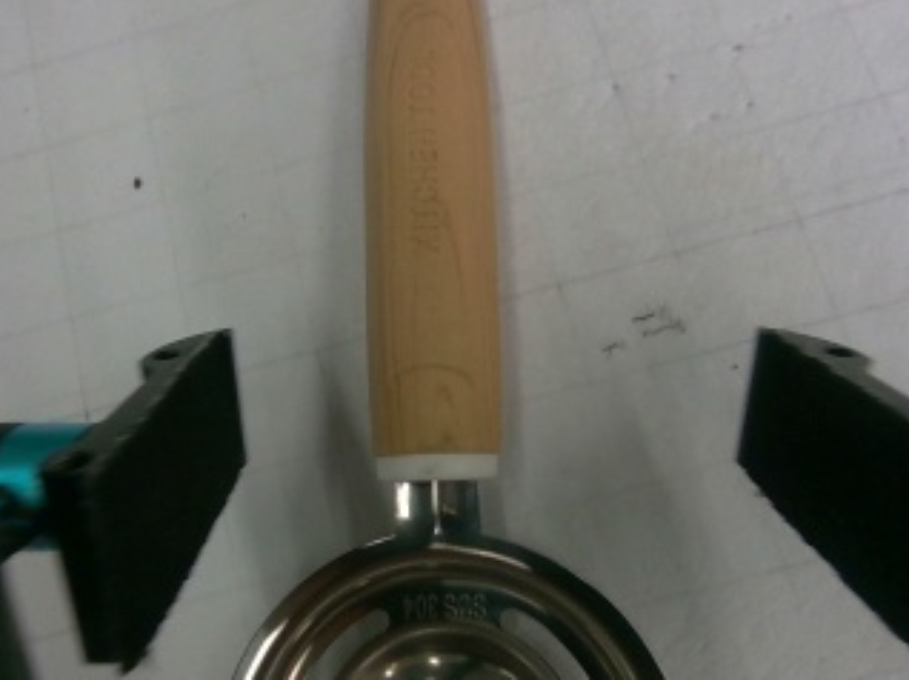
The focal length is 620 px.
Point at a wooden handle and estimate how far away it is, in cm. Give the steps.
Location: (433, 230)
Edge pixels: (370, 238), (496, 235)
Span in pixels = √((496 - 370)² + (238 - 235)²) = 126 px
Actual span ≈ 2.1 cm
Distance = focal length × actual span / span in pixels = 620 × 2.1 / 126 = 10.3 cm
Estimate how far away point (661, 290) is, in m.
0.12
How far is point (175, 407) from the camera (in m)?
0.08
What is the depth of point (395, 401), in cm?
9.7
